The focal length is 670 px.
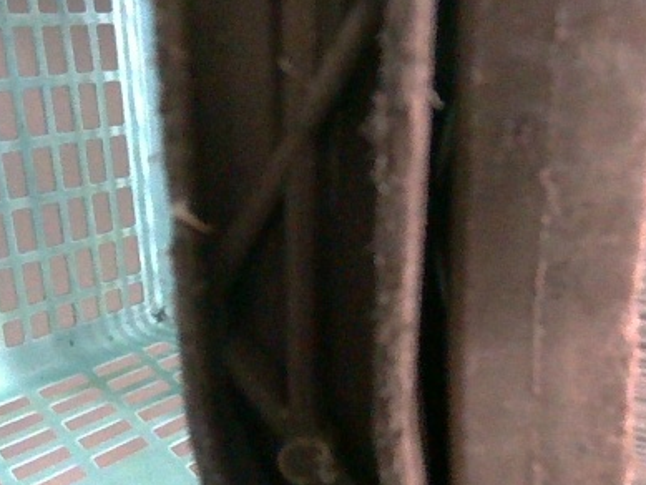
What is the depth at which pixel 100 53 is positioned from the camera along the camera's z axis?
339mm

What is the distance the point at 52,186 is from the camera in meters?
0.335

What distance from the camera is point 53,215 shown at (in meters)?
0.338

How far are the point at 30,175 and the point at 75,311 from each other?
78mm

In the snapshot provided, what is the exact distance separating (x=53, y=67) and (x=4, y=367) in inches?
6.07

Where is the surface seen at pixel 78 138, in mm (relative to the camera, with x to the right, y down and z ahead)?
(-126, -53, 339)

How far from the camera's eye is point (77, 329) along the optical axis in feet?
1.176

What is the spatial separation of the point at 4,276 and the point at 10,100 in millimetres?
86

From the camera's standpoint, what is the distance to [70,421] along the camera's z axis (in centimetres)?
31.8

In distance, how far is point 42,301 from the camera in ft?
1.126

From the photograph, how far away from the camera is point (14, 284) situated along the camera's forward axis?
1.086ft

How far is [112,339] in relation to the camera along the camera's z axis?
37.4cm

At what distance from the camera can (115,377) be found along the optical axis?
1.148ft

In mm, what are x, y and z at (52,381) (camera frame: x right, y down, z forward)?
(-144, 74, 346)

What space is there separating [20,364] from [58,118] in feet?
0.422

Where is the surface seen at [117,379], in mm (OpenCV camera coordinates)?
(-110, 73, 348)
